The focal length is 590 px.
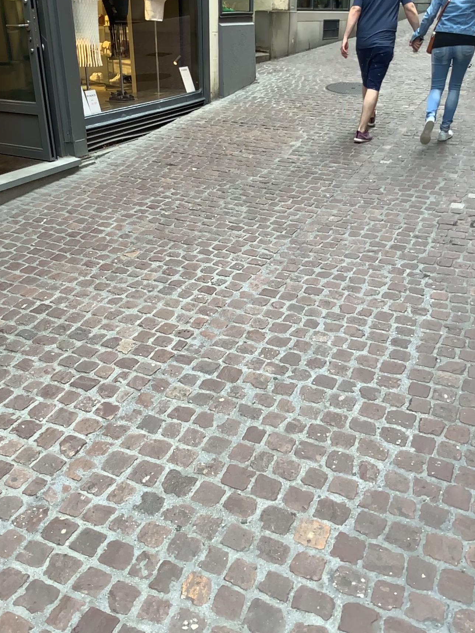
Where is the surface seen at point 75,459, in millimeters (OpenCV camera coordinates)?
(-596, 526, 2170)

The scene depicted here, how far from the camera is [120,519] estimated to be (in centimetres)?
192

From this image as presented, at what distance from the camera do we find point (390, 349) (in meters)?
2.71

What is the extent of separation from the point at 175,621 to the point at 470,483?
1.06 meters

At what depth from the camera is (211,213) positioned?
166 inches

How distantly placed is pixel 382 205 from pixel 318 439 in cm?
254

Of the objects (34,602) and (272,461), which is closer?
(34,602)

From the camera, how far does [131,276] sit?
134 inches

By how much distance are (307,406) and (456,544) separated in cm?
78

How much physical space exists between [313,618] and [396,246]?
8.36ft

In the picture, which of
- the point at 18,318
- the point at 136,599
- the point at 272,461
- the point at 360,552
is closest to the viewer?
the point at 136,599

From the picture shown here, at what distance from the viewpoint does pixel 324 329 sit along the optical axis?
9.43ft

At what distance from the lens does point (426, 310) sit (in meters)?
3.00

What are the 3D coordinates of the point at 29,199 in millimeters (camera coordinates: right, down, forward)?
(-1611, -902, 4507)

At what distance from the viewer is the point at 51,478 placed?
2.09 m

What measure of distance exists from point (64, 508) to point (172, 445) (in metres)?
0.45

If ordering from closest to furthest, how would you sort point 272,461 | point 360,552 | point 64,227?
point 360,552 → point 272,461 → point 64,227

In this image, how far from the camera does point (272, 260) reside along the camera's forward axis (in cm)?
356

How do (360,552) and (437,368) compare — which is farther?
(437,368)

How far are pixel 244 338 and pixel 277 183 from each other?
2.27m

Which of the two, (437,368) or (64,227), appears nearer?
(437,368)

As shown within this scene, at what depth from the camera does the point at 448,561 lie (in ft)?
5.73

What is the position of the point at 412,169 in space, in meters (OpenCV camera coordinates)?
(1.47, -1.24, 4.91)
